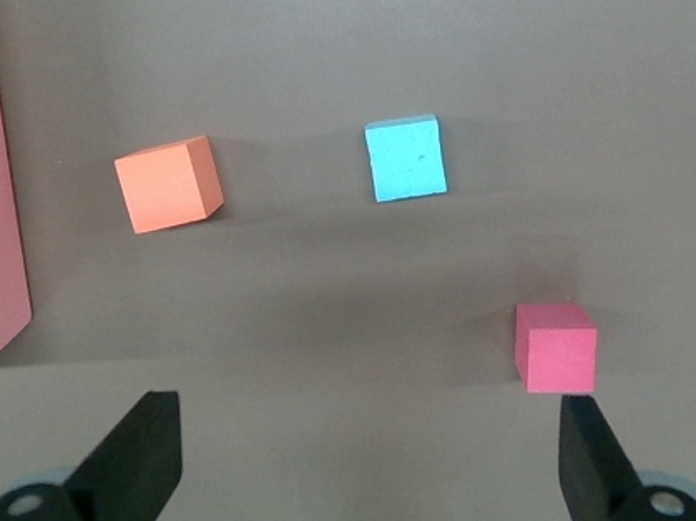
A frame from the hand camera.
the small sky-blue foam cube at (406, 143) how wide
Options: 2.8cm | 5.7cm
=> 5.7cm
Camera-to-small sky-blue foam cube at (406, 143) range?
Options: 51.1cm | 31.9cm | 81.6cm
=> 51.1cm
